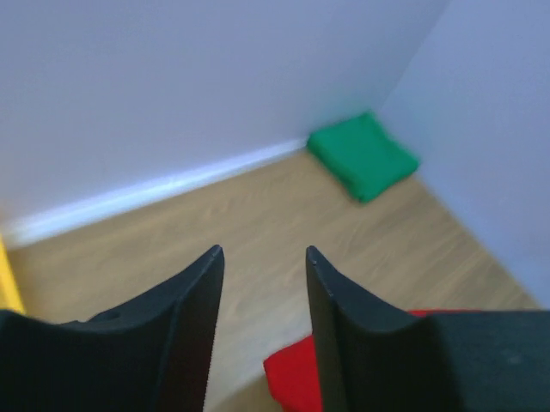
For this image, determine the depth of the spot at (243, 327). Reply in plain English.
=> It's 49.5 centimetres away.
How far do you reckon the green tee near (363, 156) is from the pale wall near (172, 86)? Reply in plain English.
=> That's roughly 44.3 centimetres.
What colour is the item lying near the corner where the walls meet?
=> Green.
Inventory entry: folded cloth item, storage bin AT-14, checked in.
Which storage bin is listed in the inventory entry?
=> The entry lists storage bin AT-14.
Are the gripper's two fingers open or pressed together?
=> The two fingers are open, with a gap between them.
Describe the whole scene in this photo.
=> A blurry view looks down at a light brown, wood-like surface that meets pale bluish walls at a corner. A green item that looks like folded cloth lies near the corner, and part of a red item shows near the bottom behind a dark gripper. A bit of something yellow is visible at the left edge.
